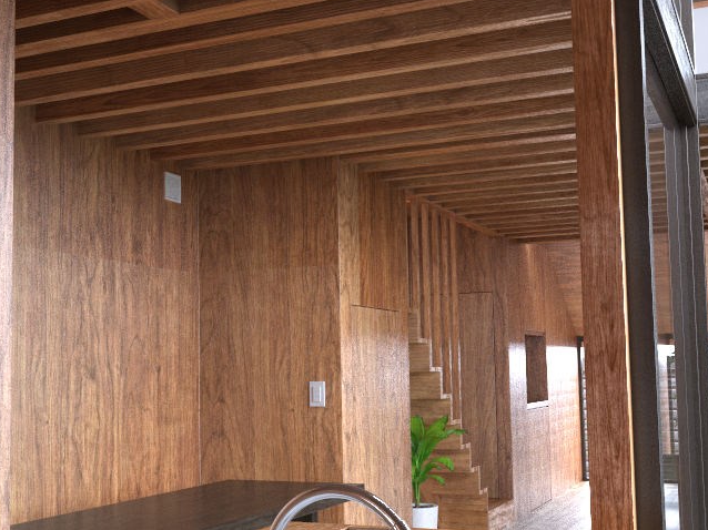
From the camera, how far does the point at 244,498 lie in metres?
3.93

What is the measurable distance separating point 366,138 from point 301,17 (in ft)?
5.72

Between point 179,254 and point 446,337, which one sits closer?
point 179,254

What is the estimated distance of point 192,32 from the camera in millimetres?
3213

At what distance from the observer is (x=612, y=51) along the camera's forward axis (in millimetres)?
2437

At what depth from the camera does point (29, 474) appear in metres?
3.99

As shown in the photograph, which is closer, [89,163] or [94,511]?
[94,511]

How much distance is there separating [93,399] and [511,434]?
14.2ft

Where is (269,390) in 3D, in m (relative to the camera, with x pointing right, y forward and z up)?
(-0.44, 5.04, -0.65)

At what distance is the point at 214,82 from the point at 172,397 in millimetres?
1834

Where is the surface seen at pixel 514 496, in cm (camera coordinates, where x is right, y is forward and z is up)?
(129, 788, -186)

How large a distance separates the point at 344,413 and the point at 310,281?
69cm

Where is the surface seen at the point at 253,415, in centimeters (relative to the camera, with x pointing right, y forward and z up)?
(-52, 507, -78)

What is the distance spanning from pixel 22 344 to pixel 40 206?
1.95 feet

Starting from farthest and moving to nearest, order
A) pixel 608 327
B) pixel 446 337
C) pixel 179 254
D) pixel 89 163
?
pixel 446 337 > pixel 179 254 > pixel 89 163 > pixel 608 327

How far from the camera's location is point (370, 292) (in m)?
5.31

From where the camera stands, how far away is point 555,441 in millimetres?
9414

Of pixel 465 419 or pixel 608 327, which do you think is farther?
pixel 465 419

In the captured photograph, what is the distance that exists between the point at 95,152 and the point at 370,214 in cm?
155

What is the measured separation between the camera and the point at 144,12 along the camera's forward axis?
2940 mm

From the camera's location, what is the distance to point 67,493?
13.7 feet

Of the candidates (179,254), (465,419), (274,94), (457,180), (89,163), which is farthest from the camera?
(465,419)

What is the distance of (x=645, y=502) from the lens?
2358 mm
